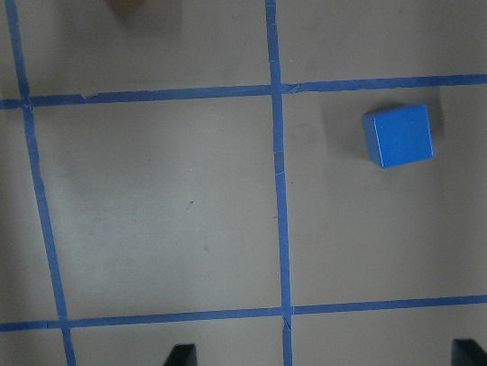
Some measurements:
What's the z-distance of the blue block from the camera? 380 mm
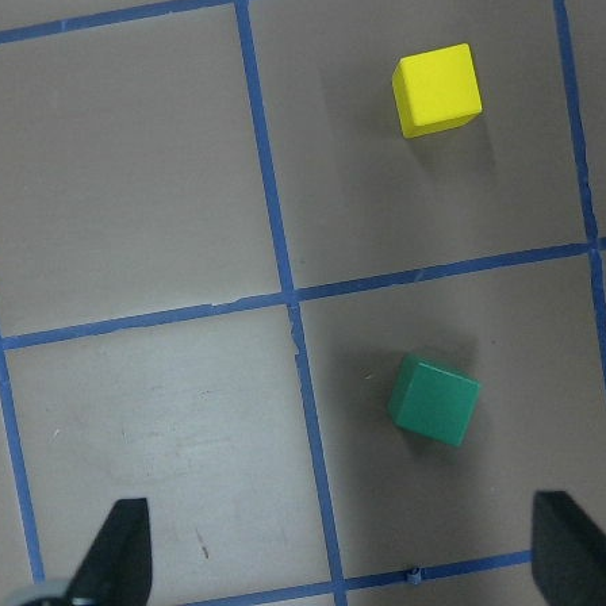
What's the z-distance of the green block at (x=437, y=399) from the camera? 448 mm
